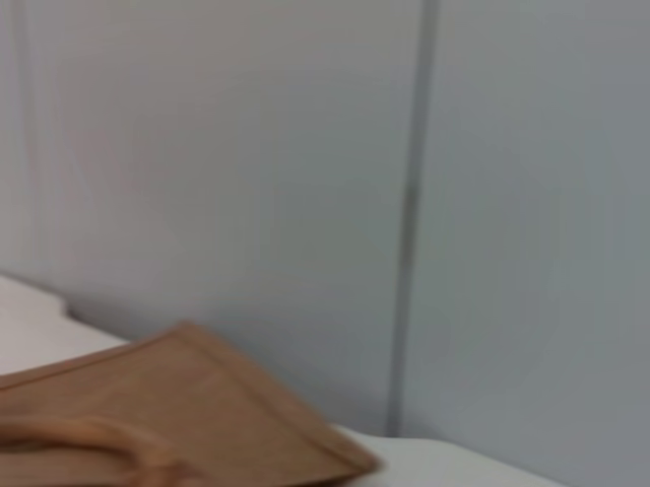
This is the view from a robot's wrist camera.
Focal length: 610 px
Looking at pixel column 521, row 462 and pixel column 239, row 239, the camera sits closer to pixel column 521, row 462.
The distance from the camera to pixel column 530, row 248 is 32.3 centimeters.
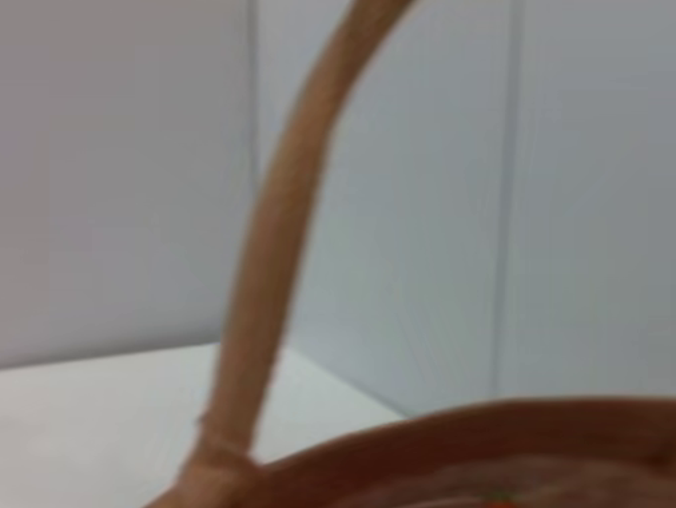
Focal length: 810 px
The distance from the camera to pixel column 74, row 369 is 85.4 centimeters.
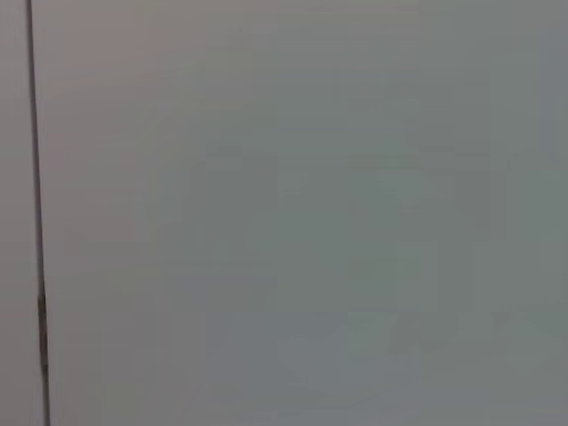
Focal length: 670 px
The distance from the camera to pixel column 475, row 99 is 38.2 centimeters.
